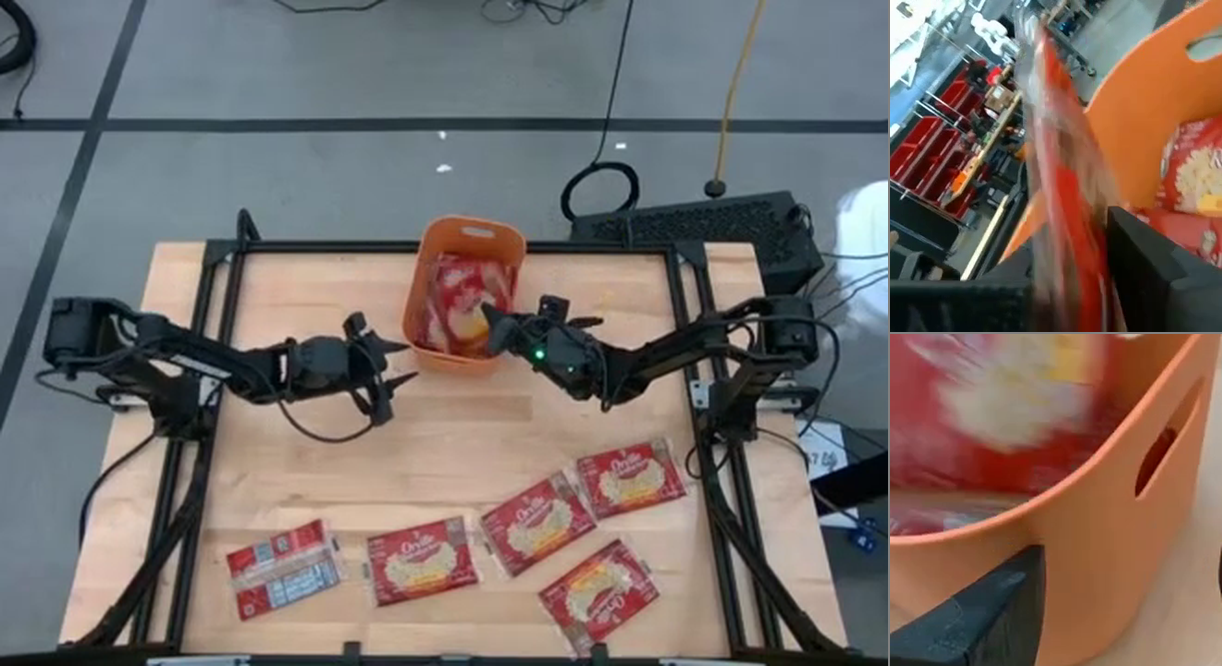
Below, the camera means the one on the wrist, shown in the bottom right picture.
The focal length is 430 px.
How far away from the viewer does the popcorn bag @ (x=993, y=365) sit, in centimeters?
20.0 cm.
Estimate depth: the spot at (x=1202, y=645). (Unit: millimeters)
187 mm.
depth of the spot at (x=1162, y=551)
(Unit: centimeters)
21.4 cm.
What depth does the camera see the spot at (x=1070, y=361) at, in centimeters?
19.2 cm.
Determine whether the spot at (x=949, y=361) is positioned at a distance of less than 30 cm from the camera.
Yes.
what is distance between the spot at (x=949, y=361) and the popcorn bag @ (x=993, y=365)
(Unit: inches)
0.9 in.
